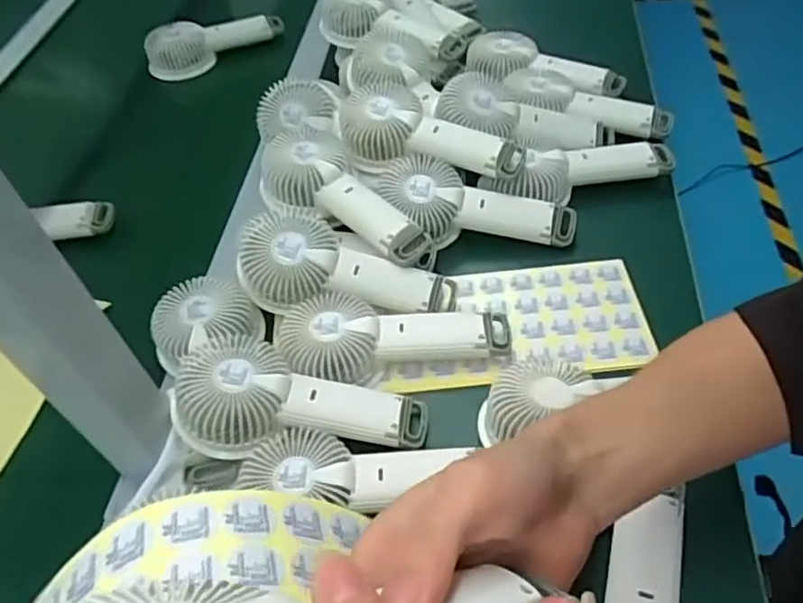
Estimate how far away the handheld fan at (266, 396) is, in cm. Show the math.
Edges: (170, 418), (425, 404)
Actual span ≈ 18.7 cm
Span in the image = √((425 − 170)² + (418 − 404)²) = 255 px
Focal length ≈ 640 px
Depth = focal length × actual span ÷ span in the image = 640 × 18.7 ÷ 255 = 46.9 cm
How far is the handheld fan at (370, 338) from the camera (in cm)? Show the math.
Edges: (281, 323), (507, 353)
Actual span ≈ 18.3 cm
Span in the image = √((507 − 281)² + (353 − 323)²) = 228 px
Depth = focal length × actual span ÷ span in the image = 640 × 18.3 ÷ 228 = 51.4 cm
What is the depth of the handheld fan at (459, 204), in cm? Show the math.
Edges: (378, 175), (569, 245)
Actual span ≈ 18.9 cm
Span in the image = √((569 − 378)² + (245 − 175)²) = 203 px
Depth = focal length × actual span ÷ span in the image = 640 × 18.9 ÷ 203 = 59.6 cm
